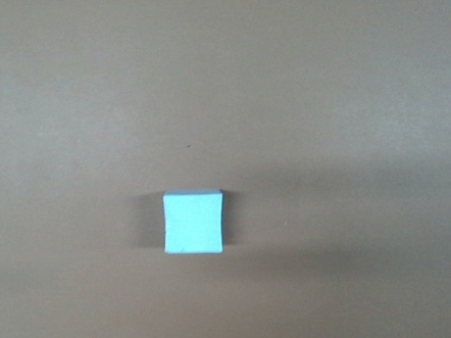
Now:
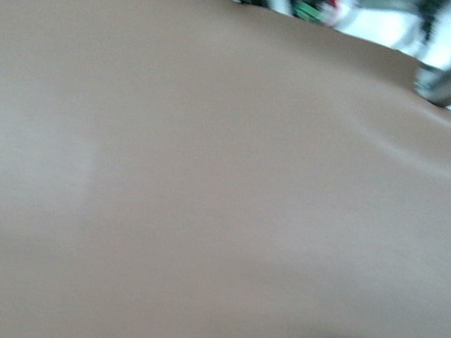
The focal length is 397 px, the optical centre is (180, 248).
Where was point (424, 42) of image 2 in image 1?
out of view
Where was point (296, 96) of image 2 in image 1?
out of view
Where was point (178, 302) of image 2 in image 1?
[381, 207]
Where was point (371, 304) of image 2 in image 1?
out of view
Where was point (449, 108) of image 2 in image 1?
out of view
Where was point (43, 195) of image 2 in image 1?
[191, 131]
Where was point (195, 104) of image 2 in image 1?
out of view
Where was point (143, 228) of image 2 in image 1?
[320, 132]
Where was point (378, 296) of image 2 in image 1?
out of view
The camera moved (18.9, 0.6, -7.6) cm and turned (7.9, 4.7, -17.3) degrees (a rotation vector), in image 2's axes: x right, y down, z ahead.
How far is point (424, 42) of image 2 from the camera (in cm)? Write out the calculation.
In image 1: out of view, so can't triangulate
Estimated depth ≈ 49.7 cm
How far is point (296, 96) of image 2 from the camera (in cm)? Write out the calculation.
In image 1: out of view, so can't triangulate
Estimated depth ≈ 51.5 cm
